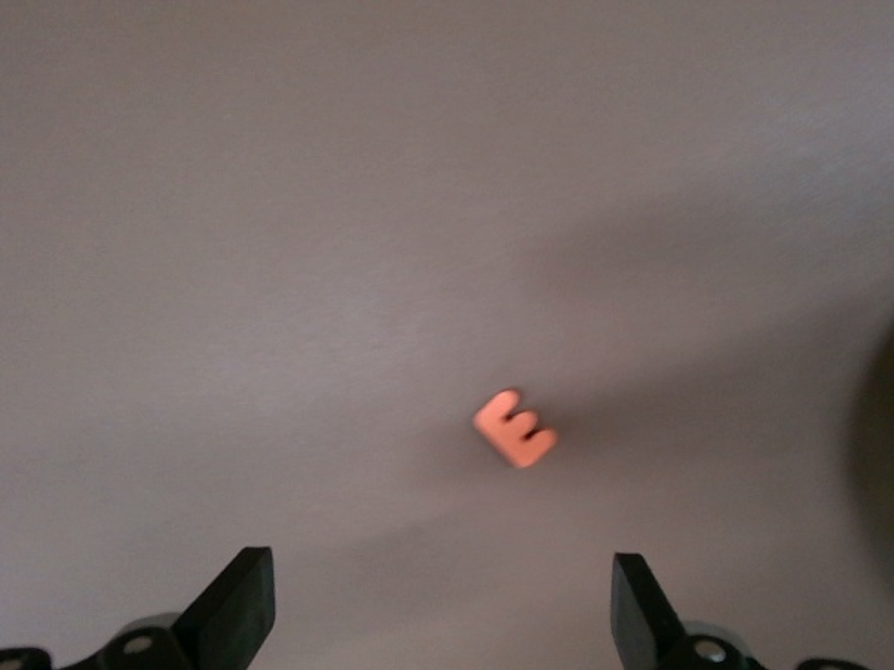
Q1. How far ahead of your fingertips is the small orange foam letter near <513, 434>, counting only the way the gripper faces?
A) 2.1 inches
B) 3.4 inches
A1. B)

Q2. The small orange foam letter near <513, 434> is the target. How far do I shift sideways and vertically to align?
A) 1.0 inches left and 1.0 inches down
B) 1.0 inches right and 1.0 inches down
C) 1.0 inches right and 1.0 inches up
D) 1.0 inches left and 1.0 inches up
A2. C)

